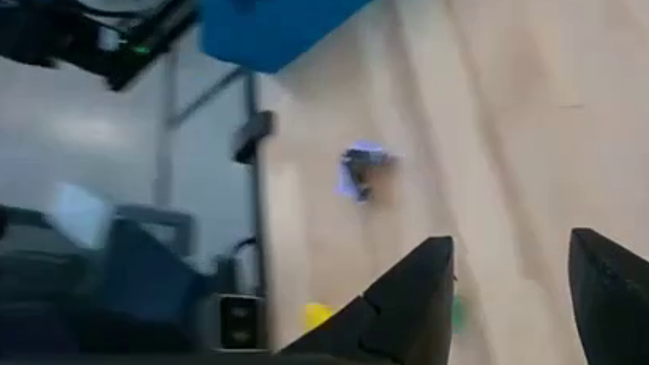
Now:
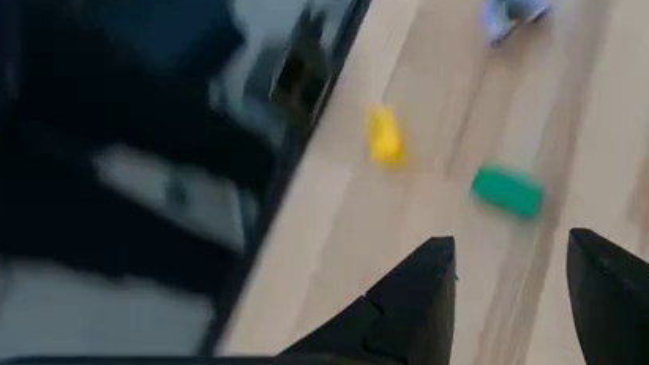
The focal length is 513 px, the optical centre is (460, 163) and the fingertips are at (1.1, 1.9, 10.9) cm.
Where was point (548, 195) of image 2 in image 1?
[464, 298]
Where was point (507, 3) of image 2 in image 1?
[353, 167]
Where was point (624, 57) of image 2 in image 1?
[458, 155]
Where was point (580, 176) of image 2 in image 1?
[476, 261]
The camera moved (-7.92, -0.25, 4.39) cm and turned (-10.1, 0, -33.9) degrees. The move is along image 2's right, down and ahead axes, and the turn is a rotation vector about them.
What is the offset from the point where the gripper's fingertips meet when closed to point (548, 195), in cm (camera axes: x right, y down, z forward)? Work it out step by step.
Same point in image 1: (464, 298)
Lens distortion: small
With the camera's turn undone = (464, 298) rotated by (10.1, 0, 33.9) degrees = (416, 190)
Shift in x = 416 − 548 = -132 px
Pixels from centre = 416 − 460 = -44 px
Depth = (focal length × move right − pixels from centre × move ahead) / shift = (513 × (-7.92) − (-44) × 4.39) / (-132) = (-4062.96 − (-193.16)) / (-132) = -3869.8 / (-132) = 29.3 cm
Right of the camera = (x − centre x) × depth / focal length = (548 − 460) × 29.3 / 513 = 5.0 cm
Down from the camera = (y − centre y) × depth / focal length = (195 − 163) × 29.3 / 513 = 1.8 cm
From the fingertips = (right, down, depth) − fingertips = (5.0, 1.8, 29.3) − (1.1, 1.9, 10.9) = (3.9, -0.1, 18.4) cm
Between the fingers? no
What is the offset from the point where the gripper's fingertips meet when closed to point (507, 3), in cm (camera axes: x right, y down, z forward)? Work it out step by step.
Same point in image 1: (353, 167)
Lens distortion: small
With the camera's turn undone = (353, 167) rotated by (10.1, 0, 33.9) degrees = (393, 19)
Shift in x = 393 − 507 = -114 px
Pixels from centre = 393 − 460 = -67 px
Depth = (focal length × move right − pixels from centre × move ahead) / shift = (513 × (-7.92) − (-67) × 4.39) / (-114) = (-4062.96 − (-294.13)) / (-114) = -3768.83 / (-114) = 33.1 cm
Right of the camera = (x − centre x) × depth / focal length = (507 − 460) × 33.1 / 513 = 3.0 cm
Down from the camera = (y − centre y) × depth / focal length = (3 − 163) × 33.1 / 513 = -10.3 cm
From the fingertips = (right, down, depth) − fingertips = (3.0, -10.3, 33.1) − (1.1, 1.9, 10.9) = (1.9, -12.2, 22.2) cm
Between the fingers? no
